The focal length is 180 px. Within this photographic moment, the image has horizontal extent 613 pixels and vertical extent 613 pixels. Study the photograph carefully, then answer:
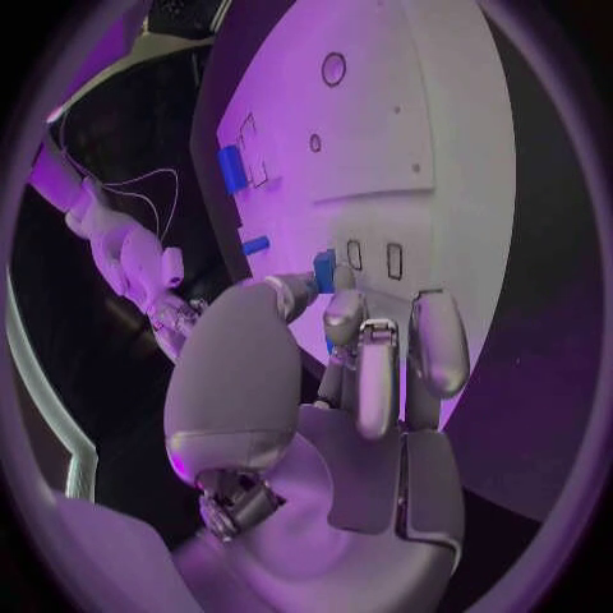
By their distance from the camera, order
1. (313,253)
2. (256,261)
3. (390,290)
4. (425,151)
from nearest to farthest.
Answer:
(425,151)
(390,290)
(313,253)
(256,261)

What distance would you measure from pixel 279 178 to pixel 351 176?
0.10m

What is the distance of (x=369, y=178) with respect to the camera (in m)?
0.10

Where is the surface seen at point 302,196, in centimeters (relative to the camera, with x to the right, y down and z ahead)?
(-0.7, -9.1, 16.5)

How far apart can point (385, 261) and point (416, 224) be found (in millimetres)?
36

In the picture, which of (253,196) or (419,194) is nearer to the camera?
(419,194)

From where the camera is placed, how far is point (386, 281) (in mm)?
134

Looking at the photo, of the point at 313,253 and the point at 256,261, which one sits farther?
the point at 256,261

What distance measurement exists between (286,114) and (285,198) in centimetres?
7.7

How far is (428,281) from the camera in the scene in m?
0.11

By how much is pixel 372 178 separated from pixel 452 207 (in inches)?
2.19

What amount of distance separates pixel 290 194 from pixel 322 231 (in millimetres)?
54

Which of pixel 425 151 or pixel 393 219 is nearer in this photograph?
pixel 425 151

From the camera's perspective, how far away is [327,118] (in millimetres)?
102

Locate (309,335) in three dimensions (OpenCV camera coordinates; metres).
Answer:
(0.001, 0.041, 0.307)

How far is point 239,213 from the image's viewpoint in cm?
30.6

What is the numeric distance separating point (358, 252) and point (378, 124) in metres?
0.08

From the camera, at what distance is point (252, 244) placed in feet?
0.75

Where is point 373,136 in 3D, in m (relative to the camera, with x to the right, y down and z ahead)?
(0.042, -0.089, 0.088)

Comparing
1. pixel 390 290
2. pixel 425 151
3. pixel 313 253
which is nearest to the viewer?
pixel 425 151

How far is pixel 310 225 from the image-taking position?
0.18 metres

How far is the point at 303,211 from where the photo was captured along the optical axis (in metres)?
0.17

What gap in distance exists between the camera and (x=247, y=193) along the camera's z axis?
0.25m
